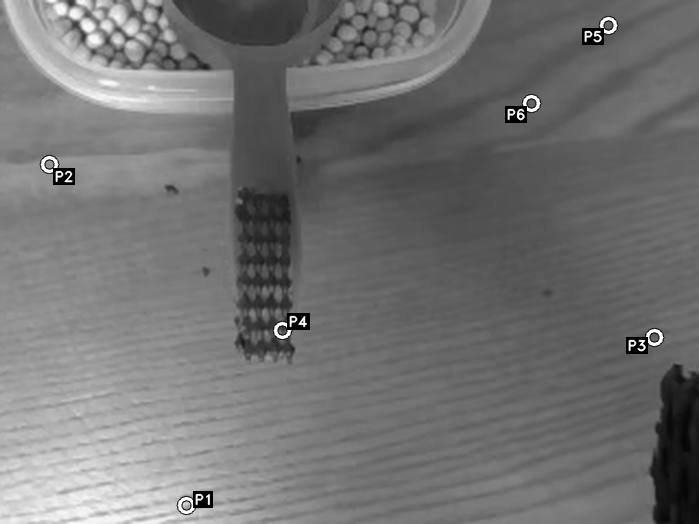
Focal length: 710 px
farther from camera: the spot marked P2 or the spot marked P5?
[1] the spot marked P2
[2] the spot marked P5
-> [2] the spot marked P5
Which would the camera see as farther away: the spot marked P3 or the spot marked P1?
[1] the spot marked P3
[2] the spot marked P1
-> [1] the spot marked P3
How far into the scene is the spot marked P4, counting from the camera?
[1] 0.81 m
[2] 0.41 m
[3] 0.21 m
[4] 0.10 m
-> [3] 0.21 m
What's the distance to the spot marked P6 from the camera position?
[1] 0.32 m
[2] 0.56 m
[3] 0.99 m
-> [1] 0.32 m
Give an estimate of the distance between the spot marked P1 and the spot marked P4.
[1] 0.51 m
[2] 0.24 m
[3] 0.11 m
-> [3] 0.11 m
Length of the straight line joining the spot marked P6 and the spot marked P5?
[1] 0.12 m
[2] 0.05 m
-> [2] 0.05 m
